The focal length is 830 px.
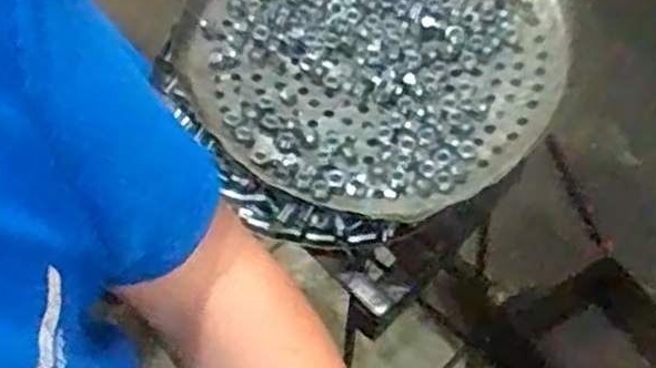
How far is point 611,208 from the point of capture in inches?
71.67

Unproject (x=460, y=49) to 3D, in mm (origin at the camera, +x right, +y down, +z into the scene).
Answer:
(133, -135, 838)

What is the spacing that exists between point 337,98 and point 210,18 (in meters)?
0.162

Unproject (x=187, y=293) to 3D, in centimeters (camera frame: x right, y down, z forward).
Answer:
(-6.4, 5.0, 37.7)

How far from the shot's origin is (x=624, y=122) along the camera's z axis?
186.9 cm

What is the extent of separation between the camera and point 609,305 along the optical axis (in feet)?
4.610

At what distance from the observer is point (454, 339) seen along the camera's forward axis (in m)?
1.469

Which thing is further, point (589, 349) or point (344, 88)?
point (589, 349)

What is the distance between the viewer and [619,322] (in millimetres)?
1396

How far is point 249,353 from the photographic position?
38.2cm

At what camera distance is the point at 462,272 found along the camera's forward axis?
1.260 m

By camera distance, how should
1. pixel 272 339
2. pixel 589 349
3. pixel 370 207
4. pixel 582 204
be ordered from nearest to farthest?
pixel 272 339
pixel 370 207
pixel 589 349
pixel 582 204

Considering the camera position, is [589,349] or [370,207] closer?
[370,207]

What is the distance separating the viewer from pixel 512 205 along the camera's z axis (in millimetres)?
1647

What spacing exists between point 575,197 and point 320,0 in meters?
0.952

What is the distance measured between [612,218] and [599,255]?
0.980ft

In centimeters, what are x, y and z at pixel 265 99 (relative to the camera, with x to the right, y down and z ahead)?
(-6.1, -8.3, 82.3)

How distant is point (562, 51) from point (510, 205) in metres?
0.870

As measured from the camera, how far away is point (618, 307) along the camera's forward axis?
55.18 inches

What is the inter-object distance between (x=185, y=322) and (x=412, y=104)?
465 mm

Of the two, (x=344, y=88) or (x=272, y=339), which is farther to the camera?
(x=344, y=88)

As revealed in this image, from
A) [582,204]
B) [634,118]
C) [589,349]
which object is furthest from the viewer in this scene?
[634,118]

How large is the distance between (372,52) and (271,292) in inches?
19.63
